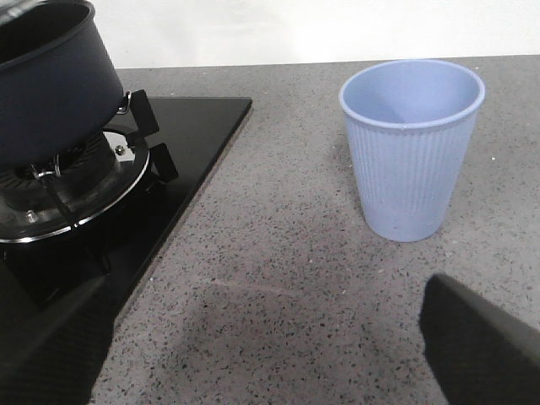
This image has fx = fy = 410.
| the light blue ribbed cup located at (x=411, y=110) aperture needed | 7 centimetres. |
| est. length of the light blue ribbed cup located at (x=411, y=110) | 12 centimetres. |
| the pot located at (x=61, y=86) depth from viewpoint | 33 centimetres. |
